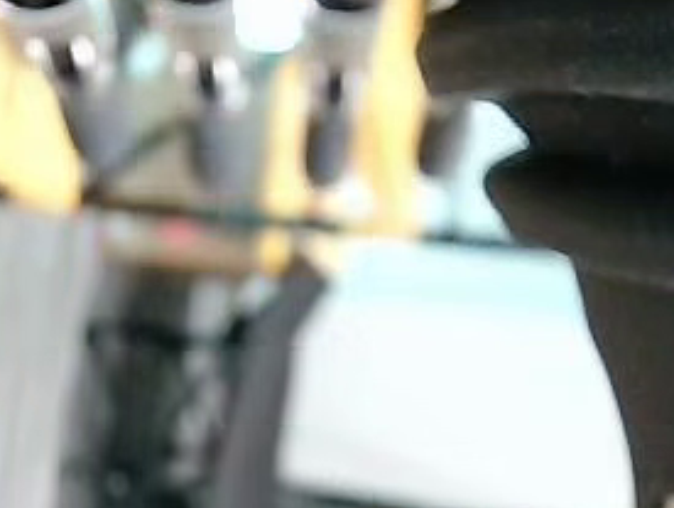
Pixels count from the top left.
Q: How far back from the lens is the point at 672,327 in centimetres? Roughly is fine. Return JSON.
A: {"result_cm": 8}
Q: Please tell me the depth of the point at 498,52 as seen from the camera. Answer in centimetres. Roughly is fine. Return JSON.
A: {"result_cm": 6}
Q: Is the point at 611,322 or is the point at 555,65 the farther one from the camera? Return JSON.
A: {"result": "point at 611,322"}
